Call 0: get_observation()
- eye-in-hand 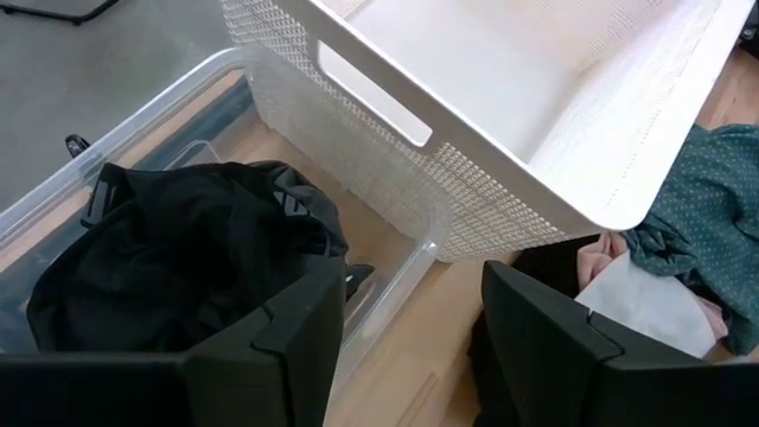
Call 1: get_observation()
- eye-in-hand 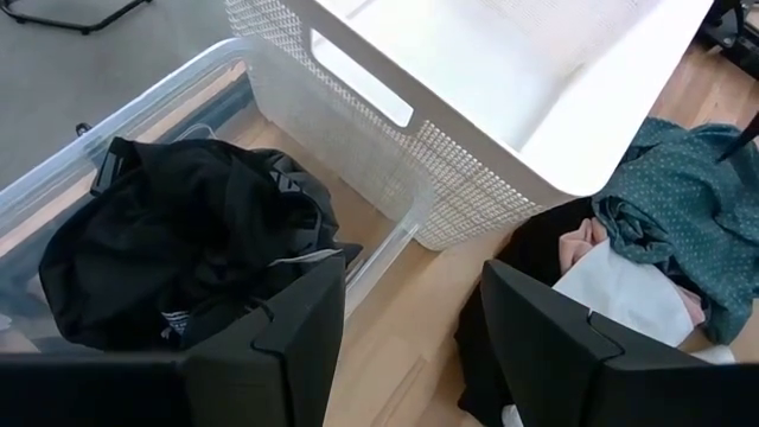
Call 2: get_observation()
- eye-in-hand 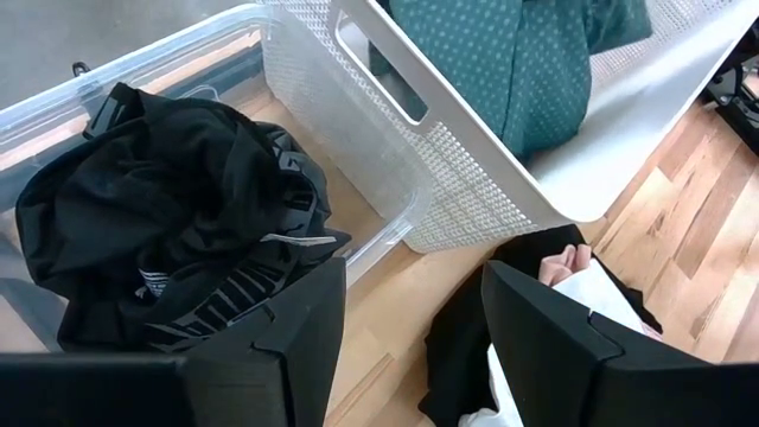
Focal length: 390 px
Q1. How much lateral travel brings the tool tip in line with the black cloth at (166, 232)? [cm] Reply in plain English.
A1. 12.5 cm left, approximately.

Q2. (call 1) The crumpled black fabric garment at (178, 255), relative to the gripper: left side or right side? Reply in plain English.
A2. Left, I think.

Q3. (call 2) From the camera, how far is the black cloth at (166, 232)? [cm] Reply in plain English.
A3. 20.2 cm.

